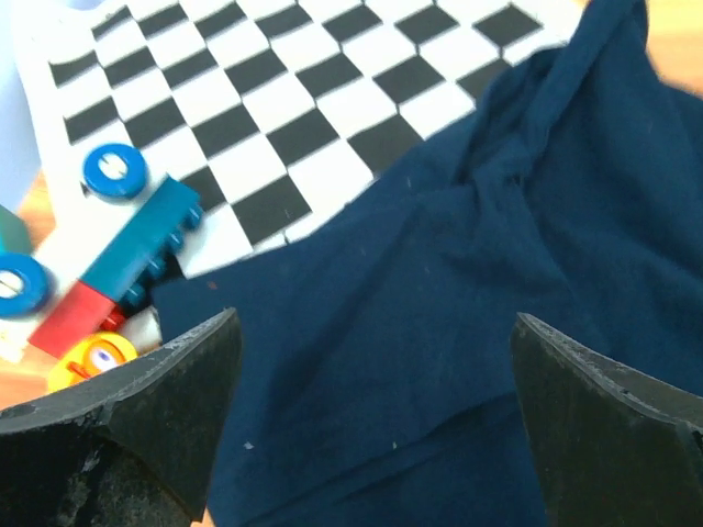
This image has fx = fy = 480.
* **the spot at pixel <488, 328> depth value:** 18 cm
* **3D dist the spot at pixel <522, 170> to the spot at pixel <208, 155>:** 19 cm
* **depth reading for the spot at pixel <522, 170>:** 20 cm
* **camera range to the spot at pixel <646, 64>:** 21 cm
